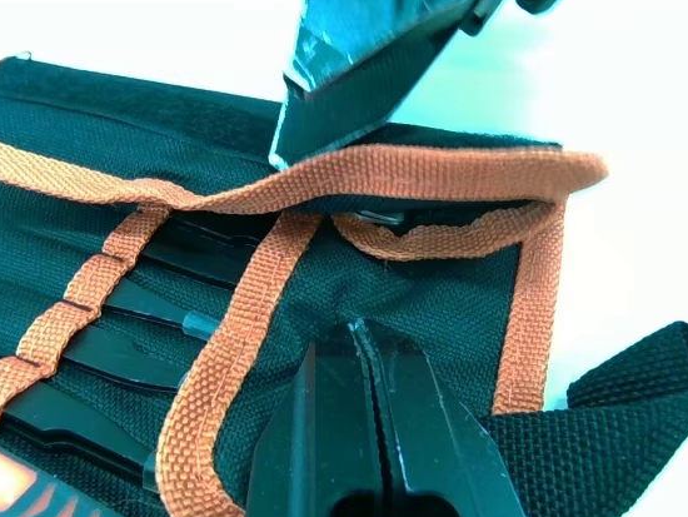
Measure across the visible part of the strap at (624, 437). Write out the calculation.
Physical size ≈ 2.2 cm
Edges: (591, 371), (649, 486)
Size in pixels = √((649 - 591)² + (486 - 371)²) = 129 px
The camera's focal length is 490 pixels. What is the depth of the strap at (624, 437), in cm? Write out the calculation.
Depth = focal length × physical size / size in pixels = 490 × 2.2 / 129 = 8.4 cm
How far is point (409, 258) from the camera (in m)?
0.110
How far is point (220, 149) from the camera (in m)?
0.124
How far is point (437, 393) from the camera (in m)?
0.071
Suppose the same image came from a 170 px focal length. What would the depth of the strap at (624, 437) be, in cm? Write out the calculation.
Depth = focal length × physical size / size in pixels = 170 × 2.2 / 129 = 2.9 cm
